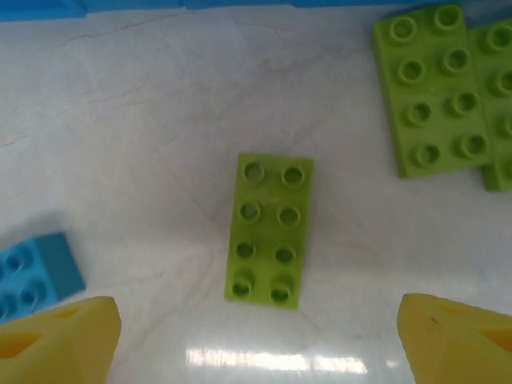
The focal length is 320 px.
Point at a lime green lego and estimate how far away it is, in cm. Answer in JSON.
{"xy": [273, 191], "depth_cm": 12.9}
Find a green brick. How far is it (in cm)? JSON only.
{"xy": [433, 100], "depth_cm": 12.1}
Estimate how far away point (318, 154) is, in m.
0.136
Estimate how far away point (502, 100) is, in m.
0.117
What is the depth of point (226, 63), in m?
0.140
